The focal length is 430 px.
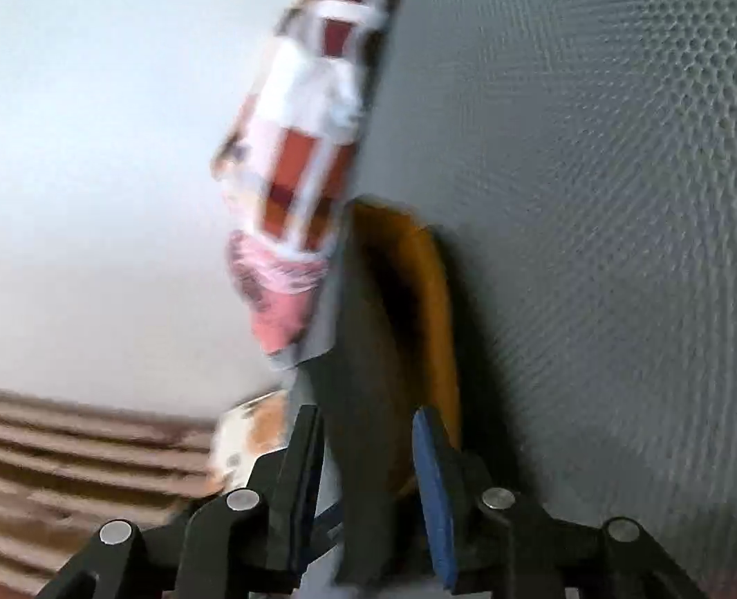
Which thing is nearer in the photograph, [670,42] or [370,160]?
[670,42]

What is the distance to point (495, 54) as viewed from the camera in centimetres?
19.0

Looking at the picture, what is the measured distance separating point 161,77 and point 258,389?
35.84 inches

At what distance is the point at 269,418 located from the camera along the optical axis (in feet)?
3.351

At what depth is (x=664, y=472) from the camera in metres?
0.087

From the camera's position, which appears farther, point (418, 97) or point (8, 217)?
point (8, 217)

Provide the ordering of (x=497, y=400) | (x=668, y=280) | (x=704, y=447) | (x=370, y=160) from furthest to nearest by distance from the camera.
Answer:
(x=370, y=160), (x=497, y=400), (x=668, y=280), (x=704, y=447)

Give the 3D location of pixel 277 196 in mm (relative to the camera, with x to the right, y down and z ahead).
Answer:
(-121, -138, 549)

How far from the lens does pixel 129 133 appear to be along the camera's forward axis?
1.902ft

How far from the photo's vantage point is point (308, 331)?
73.0cm

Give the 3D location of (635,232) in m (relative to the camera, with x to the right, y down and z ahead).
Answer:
(0.081, -0.021, 0.110)

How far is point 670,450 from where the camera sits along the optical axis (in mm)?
88

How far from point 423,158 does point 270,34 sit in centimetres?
41.6

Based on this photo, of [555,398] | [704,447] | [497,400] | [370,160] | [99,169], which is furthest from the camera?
[99,169]

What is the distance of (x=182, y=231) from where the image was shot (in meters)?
0.749

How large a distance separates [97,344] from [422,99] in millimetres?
1008

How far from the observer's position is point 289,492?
0.078 metres

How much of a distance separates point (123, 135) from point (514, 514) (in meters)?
0.738

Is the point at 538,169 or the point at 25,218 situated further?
the point at 25,218

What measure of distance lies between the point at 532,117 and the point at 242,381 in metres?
1.126

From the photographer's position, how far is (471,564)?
0.062 metres

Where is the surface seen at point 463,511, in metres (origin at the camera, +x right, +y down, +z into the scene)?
(0.018, 0.040, 0.073)

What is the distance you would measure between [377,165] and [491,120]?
0.227 metres
